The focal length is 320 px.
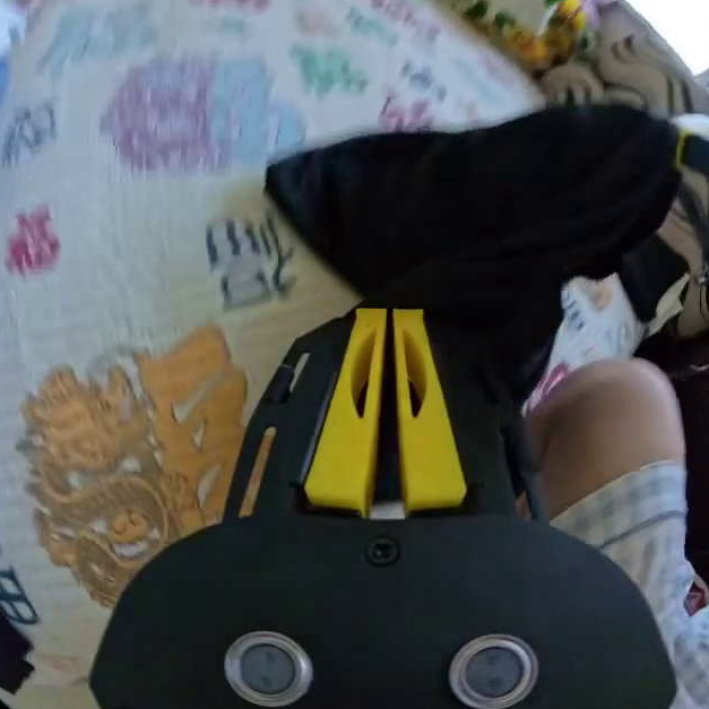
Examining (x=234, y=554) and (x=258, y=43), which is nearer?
(x=234, y=554)

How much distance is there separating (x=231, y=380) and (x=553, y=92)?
1.25m

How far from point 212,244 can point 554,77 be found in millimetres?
1249

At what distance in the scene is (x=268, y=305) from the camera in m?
0.23

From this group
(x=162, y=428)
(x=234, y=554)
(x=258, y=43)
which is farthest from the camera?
(x=258, y=43)

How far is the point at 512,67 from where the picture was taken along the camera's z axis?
65.2 cm

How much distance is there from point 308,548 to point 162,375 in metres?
0.18

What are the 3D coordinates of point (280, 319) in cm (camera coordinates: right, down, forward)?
(-5.4, -2.4, 22.9)

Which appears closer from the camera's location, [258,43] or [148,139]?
[148,139]

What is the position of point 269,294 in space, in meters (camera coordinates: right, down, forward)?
(-0.063, -0.042, 0.227)

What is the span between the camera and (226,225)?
219 millimetres

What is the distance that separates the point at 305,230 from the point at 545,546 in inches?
9.35

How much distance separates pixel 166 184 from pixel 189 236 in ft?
0.17

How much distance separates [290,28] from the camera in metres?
0.27

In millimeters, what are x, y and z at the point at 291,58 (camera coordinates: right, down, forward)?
(-87, -338, 265)

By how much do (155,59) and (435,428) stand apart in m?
0.40

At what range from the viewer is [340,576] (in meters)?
0.05

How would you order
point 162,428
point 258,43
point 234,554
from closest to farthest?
point 234,554
point 162,428
point 258,43

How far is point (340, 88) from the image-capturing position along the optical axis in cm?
28.7

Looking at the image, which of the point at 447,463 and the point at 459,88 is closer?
the point at 447,463

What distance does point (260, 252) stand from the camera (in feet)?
0.75

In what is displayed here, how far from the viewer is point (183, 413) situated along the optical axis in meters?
0.19

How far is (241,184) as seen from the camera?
227 mm
